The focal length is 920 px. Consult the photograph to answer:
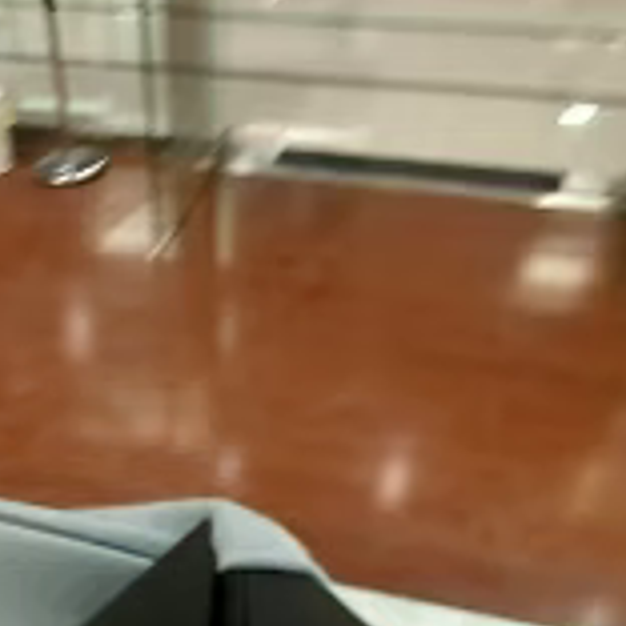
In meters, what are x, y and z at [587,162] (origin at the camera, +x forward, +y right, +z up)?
(2.235, 0.629, 0.345)

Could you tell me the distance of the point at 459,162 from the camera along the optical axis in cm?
231.8

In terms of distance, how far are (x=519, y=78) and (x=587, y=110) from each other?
16.6 centimetres

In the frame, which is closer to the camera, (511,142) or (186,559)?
(186,559)

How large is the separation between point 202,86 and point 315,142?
31.8cm

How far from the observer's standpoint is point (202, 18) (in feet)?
7.36

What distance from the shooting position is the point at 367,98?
2.28 m

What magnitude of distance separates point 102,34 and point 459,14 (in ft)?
2.84

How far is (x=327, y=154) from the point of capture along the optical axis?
2392mm

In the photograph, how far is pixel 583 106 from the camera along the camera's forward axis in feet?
7.09

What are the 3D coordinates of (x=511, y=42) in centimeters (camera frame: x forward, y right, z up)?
(211.7, 43.0, 59.1)

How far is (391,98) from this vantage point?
7.445 feet

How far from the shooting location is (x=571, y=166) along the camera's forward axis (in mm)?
2253

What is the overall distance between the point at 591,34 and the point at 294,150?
0.74 metres

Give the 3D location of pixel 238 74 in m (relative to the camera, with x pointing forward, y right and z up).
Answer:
(2.324, -0.187, 0.595)

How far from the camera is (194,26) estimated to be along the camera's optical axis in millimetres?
2254

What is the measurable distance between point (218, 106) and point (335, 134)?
309mm

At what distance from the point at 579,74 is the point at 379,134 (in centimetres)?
47.3

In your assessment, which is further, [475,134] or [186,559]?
[475,134]

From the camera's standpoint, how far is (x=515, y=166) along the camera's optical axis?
229.1 cm

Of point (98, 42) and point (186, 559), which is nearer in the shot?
point (186, 559)
